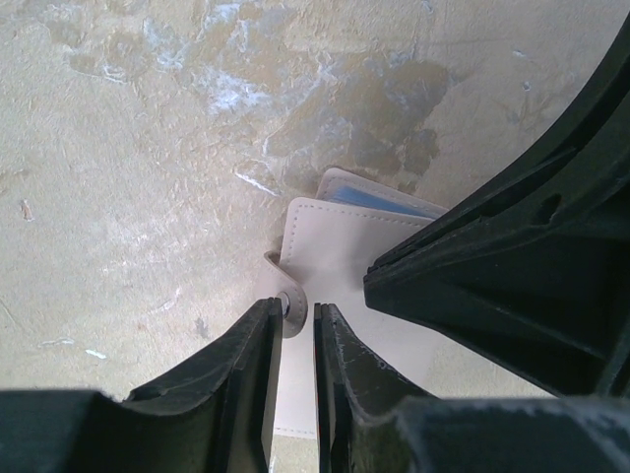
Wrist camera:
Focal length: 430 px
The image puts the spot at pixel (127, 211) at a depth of 189 mm.
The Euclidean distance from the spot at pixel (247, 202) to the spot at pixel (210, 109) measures 42 mm.
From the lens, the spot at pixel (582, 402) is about 34 mm away.
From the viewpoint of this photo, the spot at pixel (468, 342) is 142 mm away.
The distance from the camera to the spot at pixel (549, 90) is 181 mm.
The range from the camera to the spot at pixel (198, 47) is 173 mm.
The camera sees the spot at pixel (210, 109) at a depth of 179 mm.
